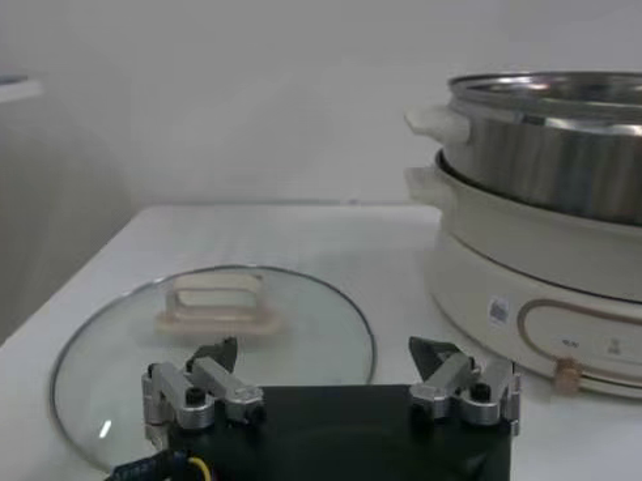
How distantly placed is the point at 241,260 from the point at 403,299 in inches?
8.32

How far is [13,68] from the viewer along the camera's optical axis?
25.53 inches

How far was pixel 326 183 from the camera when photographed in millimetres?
722

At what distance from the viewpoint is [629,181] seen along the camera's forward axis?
0.886 feet

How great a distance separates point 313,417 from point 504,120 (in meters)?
0.254

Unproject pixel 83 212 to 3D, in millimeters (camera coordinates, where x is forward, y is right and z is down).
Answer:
(745, -426, -50)

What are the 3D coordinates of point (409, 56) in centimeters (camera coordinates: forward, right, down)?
(63.7, 13.0, -26.9)

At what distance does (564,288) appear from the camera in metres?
0.316

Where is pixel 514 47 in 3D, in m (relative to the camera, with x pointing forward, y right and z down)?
(0.630, 0.278, -0.278)

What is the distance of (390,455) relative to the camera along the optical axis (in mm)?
140

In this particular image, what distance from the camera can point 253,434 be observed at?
151 millimetres

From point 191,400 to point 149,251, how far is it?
452 millimetres

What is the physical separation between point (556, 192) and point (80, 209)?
0.739 meters

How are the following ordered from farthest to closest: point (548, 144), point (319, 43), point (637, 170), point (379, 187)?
point (379, 187) > point (319, 43) > point (548, 144) > point (637, 170)

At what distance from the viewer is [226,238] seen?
24.10 inches

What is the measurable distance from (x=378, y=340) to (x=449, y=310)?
0.075 metres

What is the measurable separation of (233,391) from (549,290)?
0.844 feet

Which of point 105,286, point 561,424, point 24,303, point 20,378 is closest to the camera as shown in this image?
point 561,424

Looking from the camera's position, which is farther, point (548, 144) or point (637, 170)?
point (548, 144)

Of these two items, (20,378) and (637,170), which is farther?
(20,378)

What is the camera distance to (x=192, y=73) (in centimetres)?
65.1

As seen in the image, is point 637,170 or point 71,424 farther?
point 71,424

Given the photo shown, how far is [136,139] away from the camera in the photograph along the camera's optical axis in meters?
0.693
